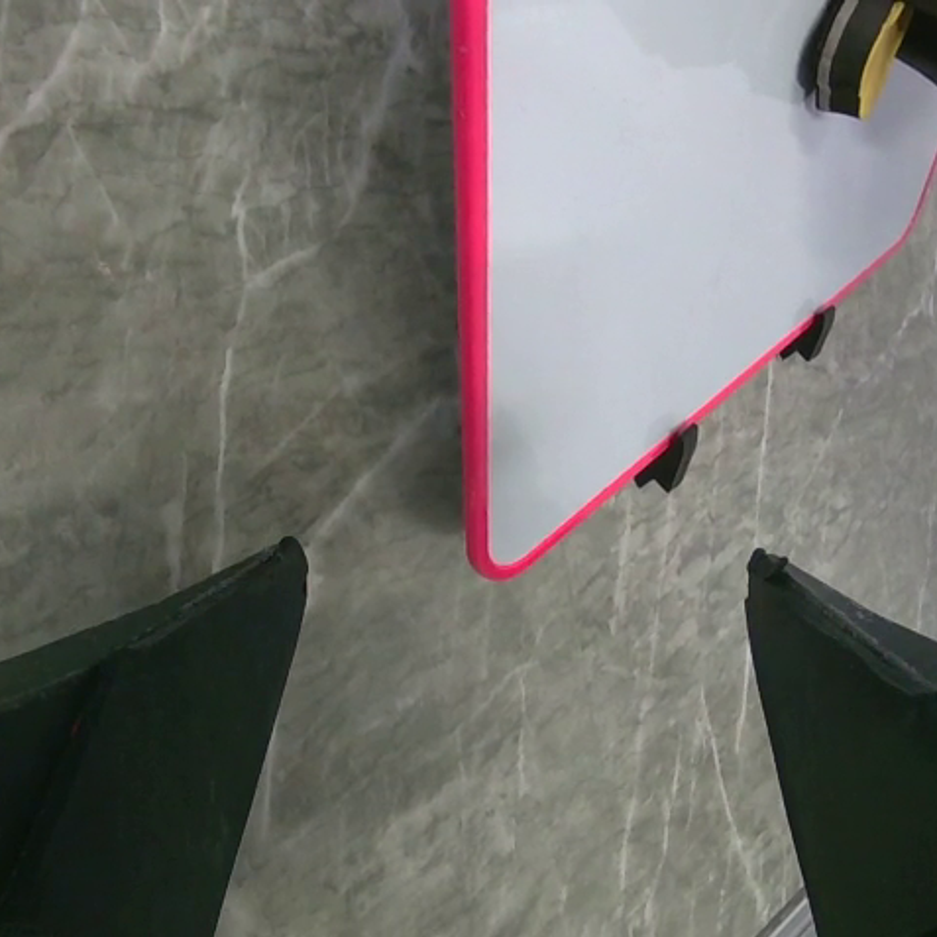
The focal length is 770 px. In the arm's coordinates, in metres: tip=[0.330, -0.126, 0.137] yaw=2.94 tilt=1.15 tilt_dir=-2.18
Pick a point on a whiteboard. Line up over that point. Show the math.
Whiteboard: at (662, 211)
Going straight down, the gripper lands at: (270, 562)
Offset right in the image ≈ 0.082 m
Offset up in the image ≈ 0.111 m
Image right, in the arm's axes = (cos(yaw), sin(yaw)) = (cos(2.94), sin(2.94)) = (-0.980, 0.200)
Image up, in the arm's axes = (-sin(yaw), cos(yaw)) = (-0.200, -0.980)
Move = offset right × image right + offset up × image up = 0.082 × (-0.980, 0.200) + 0.111 × (-0.200, -0.980) = (-0.103, -0.092) m
Target = tip + move = (0.330, -0.126) + (-0.103, -0.092) = (0.227, -0.218) m
Distance to move = √((-0.103)² + (-0.092)²) = 0.138 m
Already lined up (within 0.02 m)? 0.138 ≥ 0.02, so no
